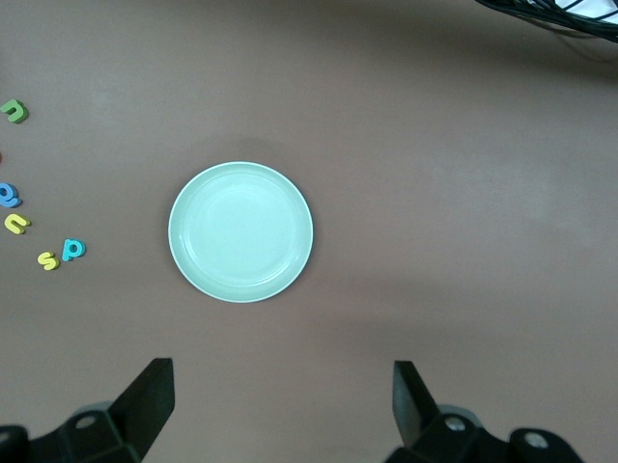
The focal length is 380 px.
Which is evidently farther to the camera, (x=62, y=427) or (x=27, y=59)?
(x=27, y=59)

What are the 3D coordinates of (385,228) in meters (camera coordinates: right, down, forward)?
(0.112, -0.007, 0.563)

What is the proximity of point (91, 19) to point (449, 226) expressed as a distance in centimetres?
57.8

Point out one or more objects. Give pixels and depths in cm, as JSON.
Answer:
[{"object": "green plate", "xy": [240, 231], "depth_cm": 54.0}]

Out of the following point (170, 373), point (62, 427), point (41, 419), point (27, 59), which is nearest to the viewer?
point (62, 427)

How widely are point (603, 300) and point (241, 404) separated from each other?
24.11 inches

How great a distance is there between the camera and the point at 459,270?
583mm

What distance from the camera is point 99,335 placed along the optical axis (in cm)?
54.6

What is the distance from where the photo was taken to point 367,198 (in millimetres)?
555

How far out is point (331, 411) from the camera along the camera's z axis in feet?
1.949

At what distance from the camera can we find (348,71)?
0.529 meters

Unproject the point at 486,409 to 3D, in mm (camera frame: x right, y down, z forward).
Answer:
(292, 295, 618)

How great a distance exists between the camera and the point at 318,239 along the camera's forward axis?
0.556 m

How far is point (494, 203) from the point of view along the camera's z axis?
57.4 centimetres

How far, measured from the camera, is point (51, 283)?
0.531m

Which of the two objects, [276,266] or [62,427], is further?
[276,266]

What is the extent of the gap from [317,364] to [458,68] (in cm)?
49.3

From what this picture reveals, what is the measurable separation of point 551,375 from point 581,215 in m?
0.271
